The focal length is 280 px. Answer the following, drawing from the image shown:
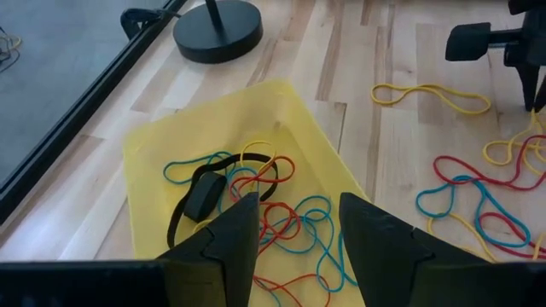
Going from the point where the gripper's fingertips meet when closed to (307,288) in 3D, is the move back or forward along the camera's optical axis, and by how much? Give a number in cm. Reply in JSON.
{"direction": "forward", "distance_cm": 13.2}

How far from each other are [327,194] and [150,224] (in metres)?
0.177

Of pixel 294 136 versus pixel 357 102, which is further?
pixel 357 102

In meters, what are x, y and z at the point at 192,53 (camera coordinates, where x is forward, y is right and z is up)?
(0.439, -0.132, 0.164)

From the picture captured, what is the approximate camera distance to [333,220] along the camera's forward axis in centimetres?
27.4

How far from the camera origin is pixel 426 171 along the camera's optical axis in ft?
0.970

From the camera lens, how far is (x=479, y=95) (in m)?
0.344

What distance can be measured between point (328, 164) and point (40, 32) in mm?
3082

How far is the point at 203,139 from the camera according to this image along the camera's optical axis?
33.4cm

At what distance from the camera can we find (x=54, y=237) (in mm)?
300

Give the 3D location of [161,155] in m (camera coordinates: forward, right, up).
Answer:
(0.325, -0.134, 0.001)

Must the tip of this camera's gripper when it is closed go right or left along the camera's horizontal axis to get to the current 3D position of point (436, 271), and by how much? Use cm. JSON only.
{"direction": "right", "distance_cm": 2.1}

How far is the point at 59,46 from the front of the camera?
2.175m

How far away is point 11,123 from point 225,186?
214.6 centimetres

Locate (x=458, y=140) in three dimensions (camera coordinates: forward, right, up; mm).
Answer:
(313, 209, 18)

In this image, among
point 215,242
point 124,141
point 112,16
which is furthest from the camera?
point 112,16

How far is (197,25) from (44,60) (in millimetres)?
2351

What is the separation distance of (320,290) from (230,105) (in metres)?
0.209

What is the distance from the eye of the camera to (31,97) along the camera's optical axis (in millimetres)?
1840

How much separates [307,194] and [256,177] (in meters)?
0.057

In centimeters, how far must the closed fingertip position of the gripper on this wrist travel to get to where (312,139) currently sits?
18.5

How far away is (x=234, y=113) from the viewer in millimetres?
324

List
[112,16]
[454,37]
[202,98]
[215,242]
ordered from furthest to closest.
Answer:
[112,16], [202,98], [454,37], [215,242]

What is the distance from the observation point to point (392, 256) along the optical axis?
0.218 feet

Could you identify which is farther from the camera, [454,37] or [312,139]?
[454,37]

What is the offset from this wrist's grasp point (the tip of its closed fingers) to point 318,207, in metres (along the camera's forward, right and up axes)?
(0.174, 0.034, -0.034)
